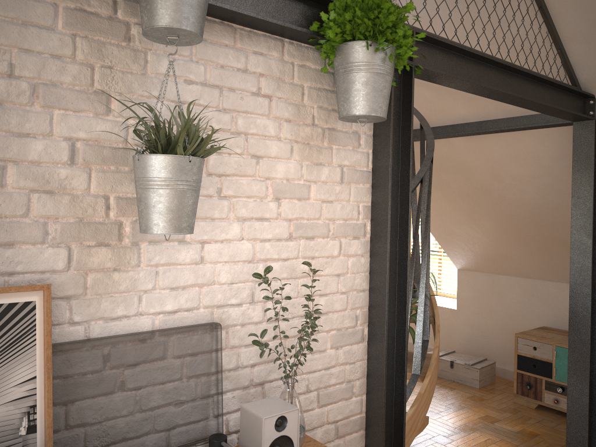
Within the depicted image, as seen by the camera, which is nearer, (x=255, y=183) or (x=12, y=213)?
(x=12, y=213)

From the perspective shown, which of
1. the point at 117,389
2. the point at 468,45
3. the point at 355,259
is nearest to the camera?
the point at 117,389

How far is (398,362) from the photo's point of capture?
7.03 feet

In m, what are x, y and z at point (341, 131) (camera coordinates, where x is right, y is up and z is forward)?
(0.17, 0.27, 2.01)

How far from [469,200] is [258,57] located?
11.6 ft

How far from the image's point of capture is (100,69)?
56.5 inches

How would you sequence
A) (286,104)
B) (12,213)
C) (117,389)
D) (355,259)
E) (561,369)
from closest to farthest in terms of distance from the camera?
(12,213) → (117,389) → (286,104) → (355,259) → (561,369)

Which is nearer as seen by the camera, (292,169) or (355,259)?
(292,169)

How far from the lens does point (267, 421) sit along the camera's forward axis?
4.82 ft

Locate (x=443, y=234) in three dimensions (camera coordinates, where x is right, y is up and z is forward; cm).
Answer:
(155, -35, 551)

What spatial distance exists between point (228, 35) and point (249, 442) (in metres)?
1.27

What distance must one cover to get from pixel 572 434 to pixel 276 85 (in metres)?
3.02

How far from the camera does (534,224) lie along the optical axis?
4562mm

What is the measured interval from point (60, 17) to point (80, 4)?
0.22 feet

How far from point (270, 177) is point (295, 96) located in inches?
12.4

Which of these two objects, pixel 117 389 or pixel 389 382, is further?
pixel 389 382

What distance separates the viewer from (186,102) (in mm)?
1599

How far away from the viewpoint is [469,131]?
3.94 m

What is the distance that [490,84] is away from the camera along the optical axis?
8.51 ft

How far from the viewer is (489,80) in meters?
2.59

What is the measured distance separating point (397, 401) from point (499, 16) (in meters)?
2.36

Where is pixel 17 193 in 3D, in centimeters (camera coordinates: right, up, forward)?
(-71, 2, 131)

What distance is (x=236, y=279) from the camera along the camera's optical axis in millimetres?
1716
